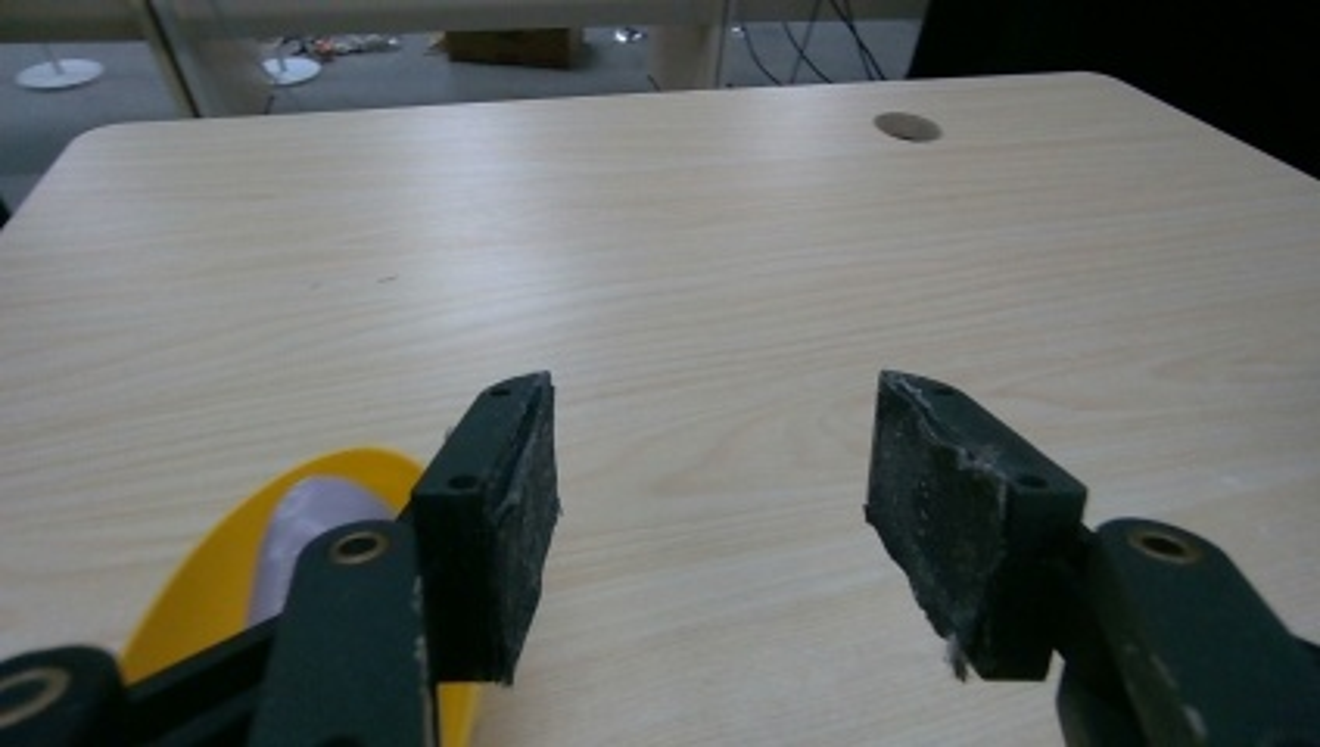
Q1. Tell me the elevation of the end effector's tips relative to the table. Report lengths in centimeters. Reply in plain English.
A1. The fingertips are 12.1 cm off the table.

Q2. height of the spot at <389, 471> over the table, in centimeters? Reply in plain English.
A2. Relative to the table, the height of the spot at <389, 471> is 5.4 cm.

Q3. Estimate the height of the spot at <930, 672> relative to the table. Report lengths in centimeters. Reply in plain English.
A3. Relative to the table, the height of the spot at <930, 672> is 0.0 cm.

